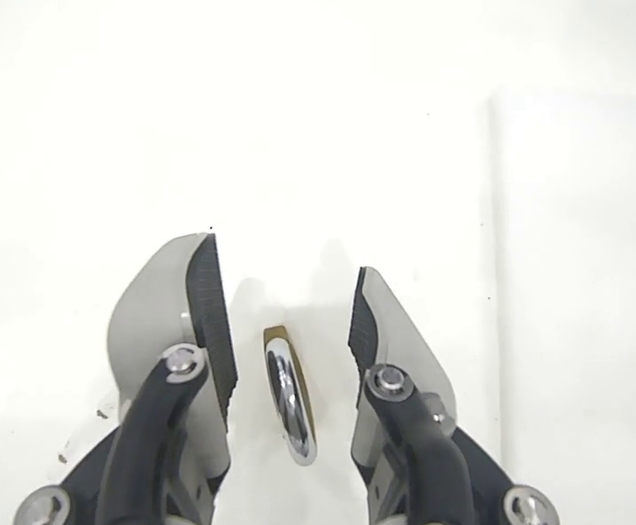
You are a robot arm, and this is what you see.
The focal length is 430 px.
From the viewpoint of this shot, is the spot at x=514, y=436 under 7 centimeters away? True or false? False.
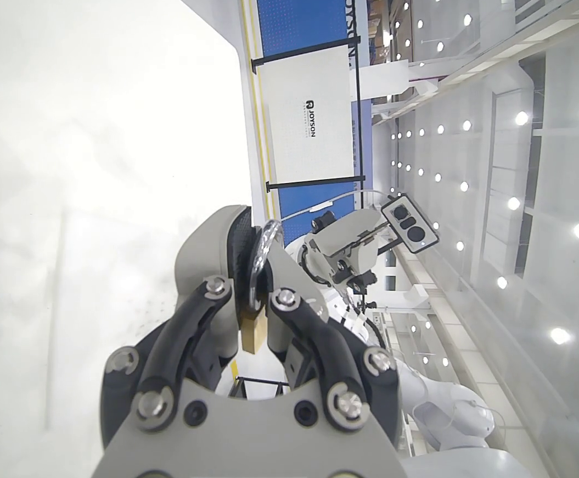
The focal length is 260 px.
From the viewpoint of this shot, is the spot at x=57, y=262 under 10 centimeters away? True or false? False.
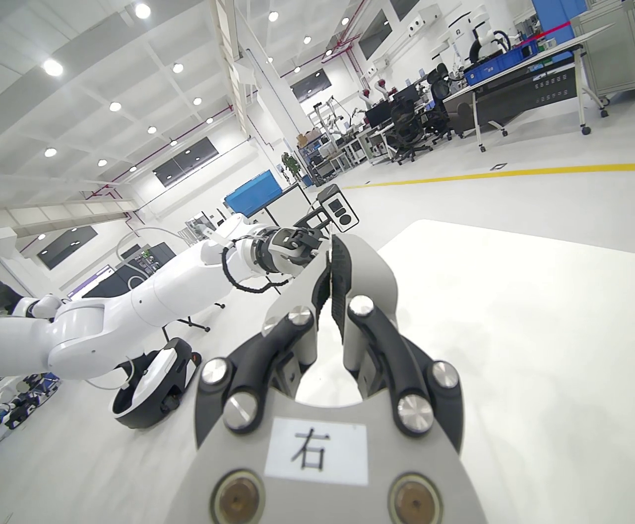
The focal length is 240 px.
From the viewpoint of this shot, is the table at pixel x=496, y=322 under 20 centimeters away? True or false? False.
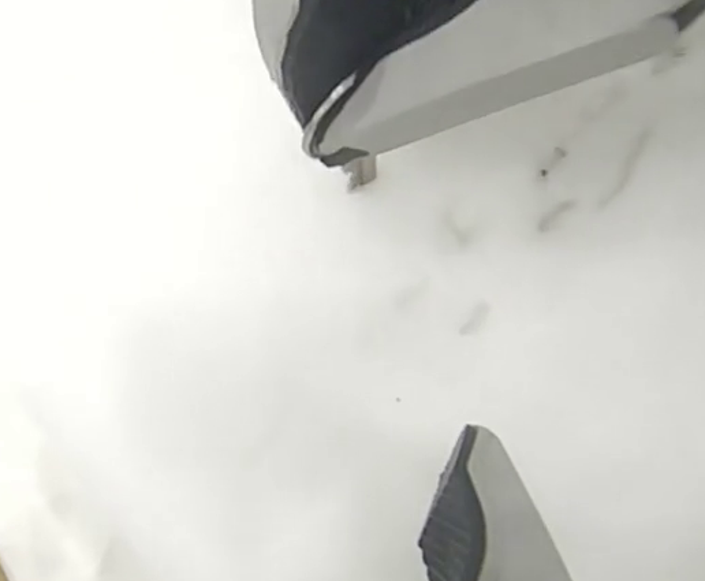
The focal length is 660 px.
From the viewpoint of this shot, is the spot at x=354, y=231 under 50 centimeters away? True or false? True.
